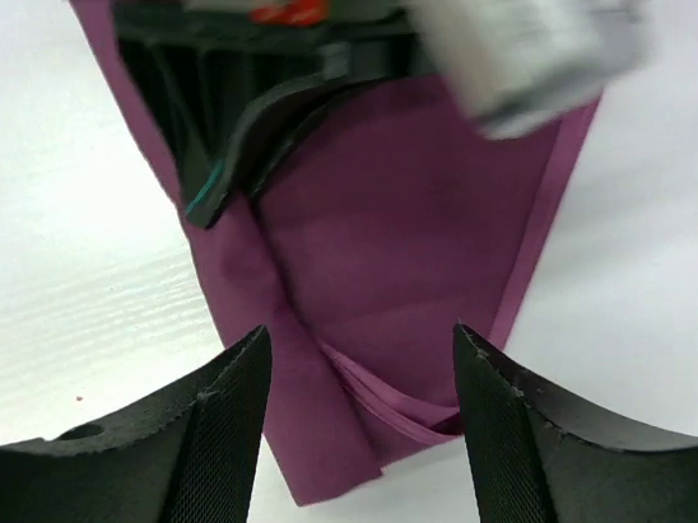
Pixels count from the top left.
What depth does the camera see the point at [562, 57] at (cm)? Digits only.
8.9
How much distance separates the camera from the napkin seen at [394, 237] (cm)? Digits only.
23.5
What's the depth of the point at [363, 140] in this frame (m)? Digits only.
0.237
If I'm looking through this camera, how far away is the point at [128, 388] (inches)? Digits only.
9.0
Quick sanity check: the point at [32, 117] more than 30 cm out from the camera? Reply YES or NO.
NO
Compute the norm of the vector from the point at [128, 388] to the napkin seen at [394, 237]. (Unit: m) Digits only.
0.141
